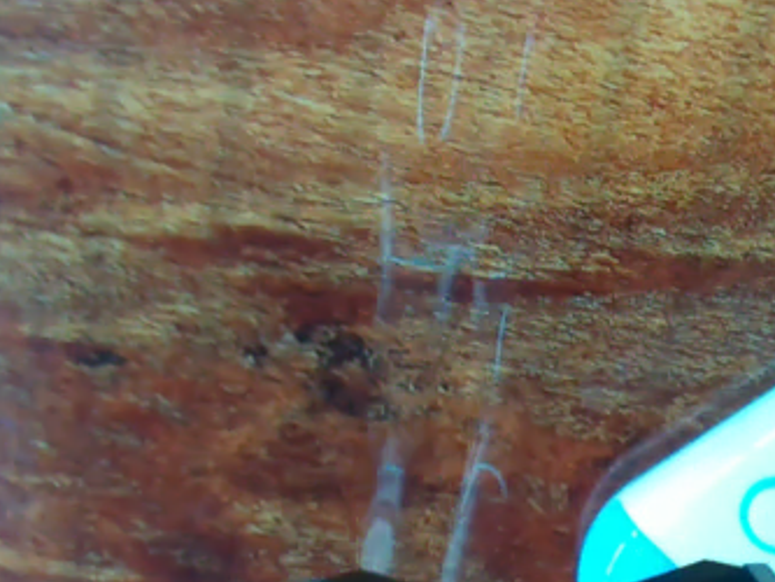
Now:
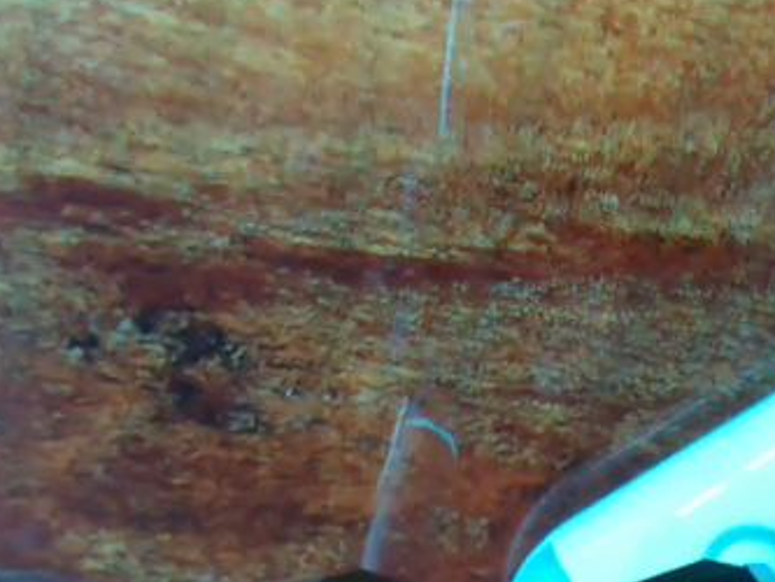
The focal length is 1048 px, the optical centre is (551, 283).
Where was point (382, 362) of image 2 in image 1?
[484, 361]
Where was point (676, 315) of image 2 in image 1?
[712, 318]
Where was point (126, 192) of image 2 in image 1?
[293, 236]
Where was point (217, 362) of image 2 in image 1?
[357, 364]
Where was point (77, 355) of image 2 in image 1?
[250, 361]
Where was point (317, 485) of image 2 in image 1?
[433, 460]
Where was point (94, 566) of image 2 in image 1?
[255, 531]
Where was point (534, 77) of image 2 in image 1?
[599, 141]
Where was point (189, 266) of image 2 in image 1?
[338, 291]
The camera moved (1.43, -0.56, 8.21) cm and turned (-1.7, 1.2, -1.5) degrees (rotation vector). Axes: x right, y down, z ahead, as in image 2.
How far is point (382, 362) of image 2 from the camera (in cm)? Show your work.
Match in image 1: (484, 361)
Lens distortion: small
Corrected for the turn = (484, 361) rotated by (1.7, -1.2, 1.5) degrees = (460, 328)
Shift in x = 460 - 382 = 78 px
Pixels from centre = 460 - 551 = -91 px
Depth = (focal length * move right - pixels from centre * move ahead) / shift = (1048 * 1.43 - (-91) * 8.21) / 78 = (1498.64 - (-747.11)) / 78 = 2245.75 / 78 = 28.8 cm
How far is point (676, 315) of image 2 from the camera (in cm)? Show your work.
Match in image 1: (712, 318)
Lens distortion: small
Corrected for the turn = (712, 318) rotated by (1.7, -1.2, 1.5) degrees = (689, 291)
Shift in y = 291 - 315 = -24 px
Pixels from centre = 291 - 283 = 8 px
Depth = (focal length * move down - pixels from centre * move ahead) / shift = (1048 * (-0.56) - 8 * 8.21) / (-24) = (-586.88 - 65.68) / (-24) = -652.56 / (-24) = 27.2 cm
